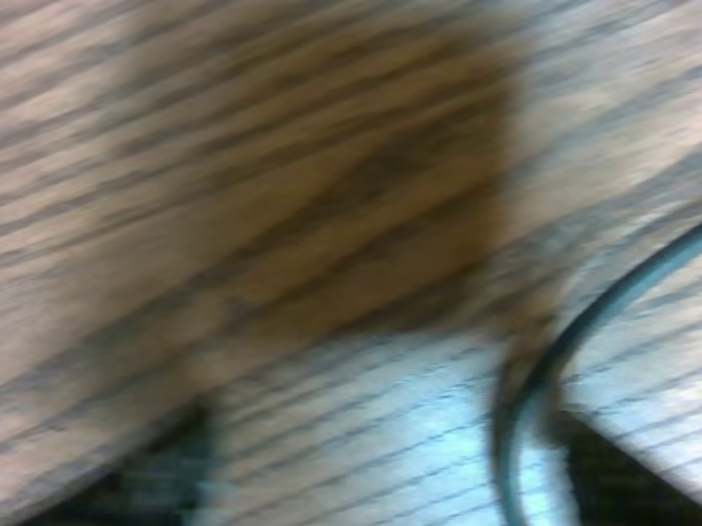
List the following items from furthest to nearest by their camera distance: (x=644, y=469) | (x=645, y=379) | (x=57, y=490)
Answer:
(x=57, y=490) → (x=645, y=379) → (x=644, y=469)

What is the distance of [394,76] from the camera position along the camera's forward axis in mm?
70

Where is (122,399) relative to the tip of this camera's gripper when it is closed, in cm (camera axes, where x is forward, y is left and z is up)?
(0.1, 5.2, 0.7)

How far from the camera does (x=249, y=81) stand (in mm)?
72

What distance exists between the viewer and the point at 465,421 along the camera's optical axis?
0.092 metres

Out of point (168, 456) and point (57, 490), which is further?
point (57, 490)

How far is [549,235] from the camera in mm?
77

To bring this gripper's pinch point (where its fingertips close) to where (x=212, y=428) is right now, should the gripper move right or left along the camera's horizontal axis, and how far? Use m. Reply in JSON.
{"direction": "left", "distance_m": 0.033}

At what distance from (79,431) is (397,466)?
6.4cm

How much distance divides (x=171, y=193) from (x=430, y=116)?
4.3 cm

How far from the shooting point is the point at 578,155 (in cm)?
7.1

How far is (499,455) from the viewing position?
94 mm

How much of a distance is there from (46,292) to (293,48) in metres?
0.061

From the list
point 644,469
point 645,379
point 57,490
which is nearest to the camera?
point 644,469

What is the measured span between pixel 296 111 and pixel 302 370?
0.152ft

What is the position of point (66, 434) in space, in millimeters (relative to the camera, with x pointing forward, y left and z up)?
(100, 57, -35)

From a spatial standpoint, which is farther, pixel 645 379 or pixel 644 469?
pixel 645 379

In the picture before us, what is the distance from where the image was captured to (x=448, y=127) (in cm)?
7.2

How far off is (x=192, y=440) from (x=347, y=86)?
0.063 metres

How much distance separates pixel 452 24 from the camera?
0.066 meters

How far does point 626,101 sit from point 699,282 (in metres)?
0.035

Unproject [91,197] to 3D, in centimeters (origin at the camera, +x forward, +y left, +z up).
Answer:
(8.1, 4.2, 1.1)

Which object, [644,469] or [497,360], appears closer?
[644,469]

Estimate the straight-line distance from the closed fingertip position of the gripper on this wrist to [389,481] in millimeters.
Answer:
13

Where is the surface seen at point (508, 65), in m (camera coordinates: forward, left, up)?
(0.068, -0.023, 0.029)

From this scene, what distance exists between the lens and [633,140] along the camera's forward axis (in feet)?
0.229
